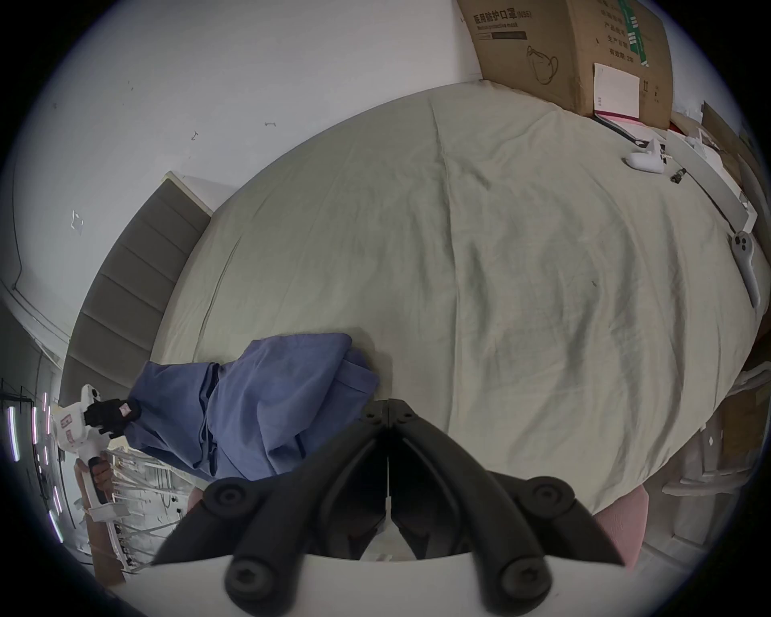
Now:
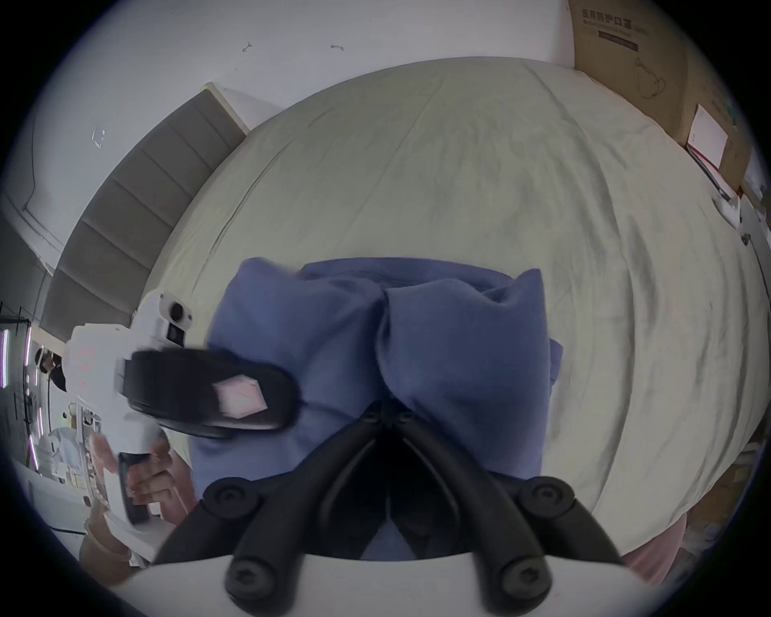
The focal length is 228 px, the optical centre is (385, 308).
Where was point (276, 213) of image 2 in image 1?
[238, 303]
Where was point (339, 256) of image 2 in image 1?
[274, 332]
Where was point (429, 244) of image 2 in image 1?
[318, 317]
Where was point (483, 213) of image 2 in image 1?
[349, 286]
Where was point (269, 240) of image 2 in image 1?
[236, 324]
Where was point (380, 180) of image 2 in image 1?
[295, 271]
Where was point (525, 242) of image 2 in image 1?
[372, 301]
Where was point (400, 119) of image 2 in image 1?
[312, 207]
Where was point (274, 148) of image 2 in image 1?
[232, 238]
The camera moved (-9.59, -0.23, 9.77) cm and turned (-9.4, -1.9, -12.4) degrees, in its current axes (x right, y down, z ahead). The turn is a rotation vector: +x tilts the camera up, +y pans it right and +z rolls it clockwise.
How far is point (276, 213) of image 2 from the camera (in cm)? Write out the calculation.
Match in image 1: (238, 303)
Lens distortion: too large to triangulate
Estimated depth ~ 24.2 cm
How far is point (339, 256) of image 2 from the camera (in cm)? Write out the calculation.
Match in image 1: (274, 332)
Lens distortion: too large to triangulate
Estimated depth ~ 17.9 cm
